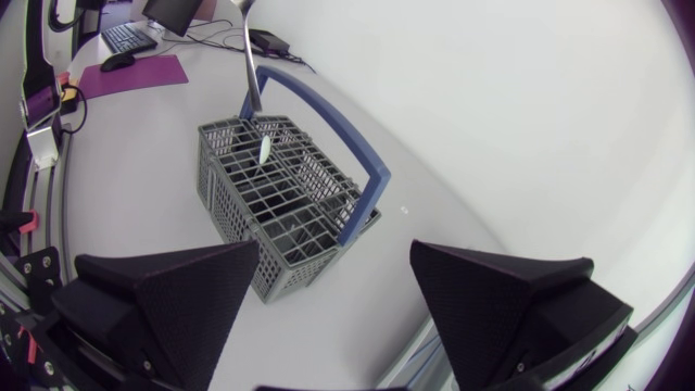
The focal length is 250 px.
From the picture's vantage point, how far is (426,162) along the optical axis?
76.8 cm

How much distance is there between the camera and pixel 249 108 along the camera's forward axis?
12.08 inches

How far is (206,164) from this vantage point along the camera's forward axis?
0.28 m

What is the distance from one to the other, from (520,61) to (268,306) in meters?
0.79

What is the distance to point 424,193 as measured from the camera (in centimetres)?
63.2

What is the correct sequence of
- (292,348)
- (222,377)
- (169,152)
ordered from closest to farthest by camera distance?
1. (222,377)
2. (292,348)
3. (169,152)

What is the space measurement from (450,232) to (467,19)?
0.62 m

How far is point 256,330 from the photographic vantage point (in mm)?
243

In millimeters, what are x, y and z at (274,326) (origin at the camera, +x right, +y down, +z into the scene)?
(-77, 174, 257)

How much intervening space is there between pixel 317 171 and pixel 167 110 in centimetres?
40.4

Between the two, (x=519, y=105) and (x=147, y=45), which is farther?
(x=147, y=45)

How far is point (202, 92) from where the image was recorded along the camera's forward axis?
0.54m

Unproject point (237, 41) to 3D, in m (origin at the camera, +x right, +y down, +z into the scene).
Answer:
(-0.464, -0.653, 0.940)

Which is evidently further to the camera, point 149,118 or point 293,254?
point 149,118

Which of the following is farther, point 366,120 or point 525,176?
point 366,120

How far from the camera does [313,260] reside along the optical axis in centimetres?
21.6

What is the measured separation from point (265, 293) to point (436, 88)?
0.71 meters

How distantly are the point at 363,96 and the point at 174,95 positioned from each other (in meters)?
0.64

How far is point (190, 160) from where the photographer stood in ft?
1.24

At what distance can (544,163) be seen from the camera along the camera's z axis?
0.51 meters

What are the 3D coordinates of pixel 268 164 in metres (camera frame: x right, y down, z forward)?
(-0.079, -0.021, 0.276)

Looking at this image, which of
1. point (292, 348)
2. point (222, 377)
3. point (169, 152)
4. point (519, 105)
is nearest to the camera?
point (222, 377)

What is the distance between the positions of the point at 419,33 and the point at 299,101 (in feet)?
1.48
